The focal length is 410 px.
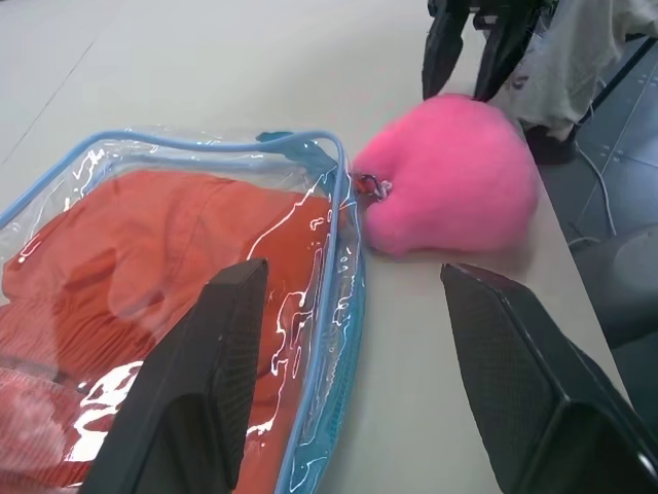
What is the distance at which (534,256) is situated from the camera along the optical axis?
0.227m

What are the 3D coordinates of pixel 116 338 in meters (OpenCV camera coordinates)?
(-0.101, 0.042, 0.191)

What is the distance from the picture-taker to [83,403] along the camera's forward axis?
176 mm

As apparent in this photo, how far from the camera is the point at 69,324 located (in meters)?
0.194

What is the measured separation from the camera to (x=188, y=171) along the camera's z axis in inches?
11.14

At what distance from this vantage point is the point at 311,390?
0.556ft

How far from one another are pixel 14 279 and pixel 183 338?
20.4 cm

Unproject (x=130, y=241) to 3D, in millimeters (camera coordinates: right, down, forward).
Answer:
(-107, -4, 217)

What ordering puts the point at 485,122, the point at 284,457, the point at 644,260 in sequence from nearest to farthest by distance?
the point at 284,457 < the point at 485,122 < the point at 644,260

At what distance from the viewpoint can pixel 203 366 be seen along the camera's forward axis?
6.1 centimetres

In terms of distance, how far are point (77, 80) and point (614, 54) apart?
1026 mm

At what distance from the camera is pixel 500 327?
7.2 cm

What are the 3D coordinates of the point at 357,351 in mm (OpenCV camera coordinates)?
(13, 48, 190)

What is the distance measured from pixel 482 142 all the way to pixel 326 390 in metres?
0.148

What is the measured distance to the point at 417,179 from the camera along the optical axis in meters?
0.219

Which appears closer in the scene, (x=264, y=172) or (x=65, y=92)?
(x=264, y=172)

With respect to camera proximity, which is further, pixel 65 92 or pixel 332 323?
pixel 65 92

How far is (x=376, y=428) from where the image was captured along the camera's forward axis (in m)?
0.179

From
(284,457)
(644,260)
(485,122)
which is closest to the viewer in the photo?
(284,457)

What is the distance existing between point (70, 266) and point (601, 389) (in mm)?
232

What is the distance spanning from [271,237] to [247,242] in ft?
0.043

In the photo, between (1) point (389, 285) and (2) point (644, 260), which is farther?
(2) point (644, 260)

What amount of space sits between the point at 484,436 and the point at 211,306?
0.058m
